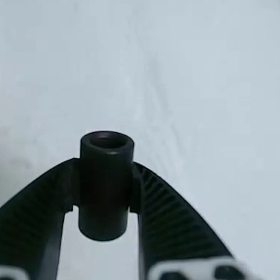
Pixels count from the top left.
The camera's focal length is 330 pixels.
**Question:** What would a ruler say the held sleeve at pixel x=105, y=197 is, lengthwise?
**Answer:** roughly 4.4 centimeters

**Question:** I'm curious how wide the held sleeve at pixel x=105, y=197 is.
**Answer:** roughly 2.1 centimeters

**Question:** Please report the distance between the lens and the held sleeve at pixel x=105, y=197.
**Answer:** roughly 12.8 centimeters

